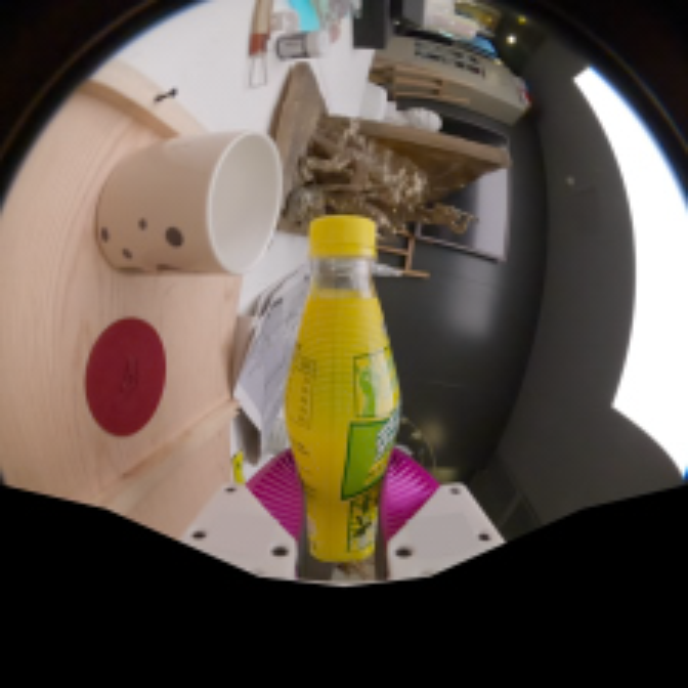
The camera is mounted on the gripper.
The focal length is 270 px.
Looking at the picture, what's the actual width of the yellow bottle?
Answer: 4.5 cm
